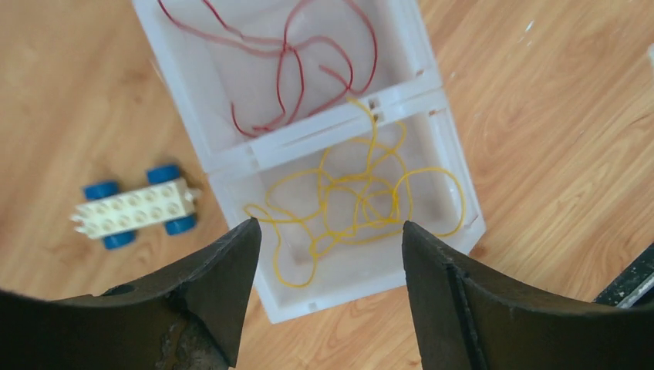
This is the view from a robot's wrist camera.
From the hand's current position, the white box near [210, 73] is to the left.
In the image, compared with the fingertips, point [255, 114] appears higher.
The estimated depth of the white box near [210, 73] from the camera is 272 mm.
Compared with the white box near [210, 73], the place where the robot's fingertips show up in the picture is lower.
